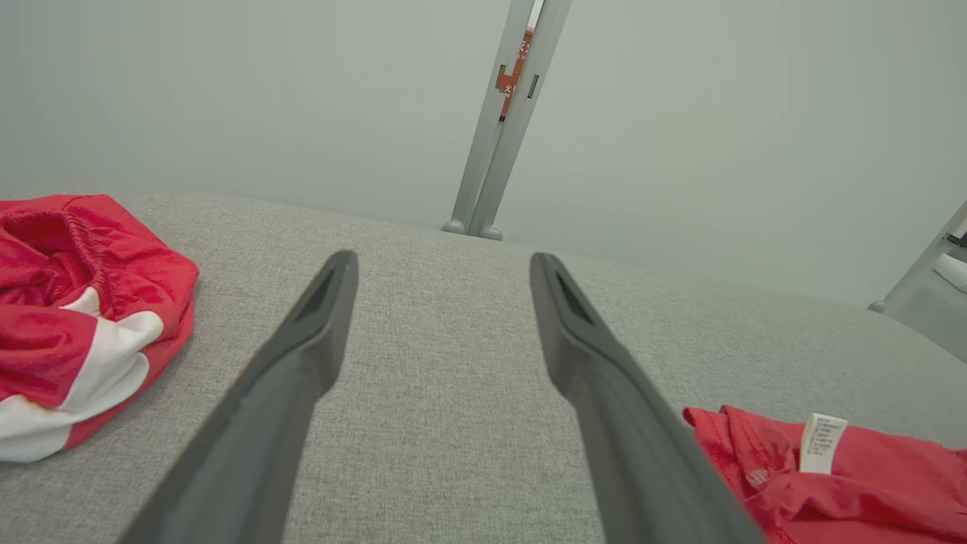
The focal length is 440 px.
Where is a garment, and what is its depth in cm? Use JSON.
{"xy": [28, 293], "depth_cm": 20.8}
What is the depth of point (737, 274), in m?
0.862
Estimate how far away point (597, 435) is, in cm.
6.8
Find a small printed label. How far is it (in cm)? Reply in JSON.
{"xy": [823, 431], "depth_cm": 22.1}
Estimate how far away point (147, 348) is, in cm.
20.0
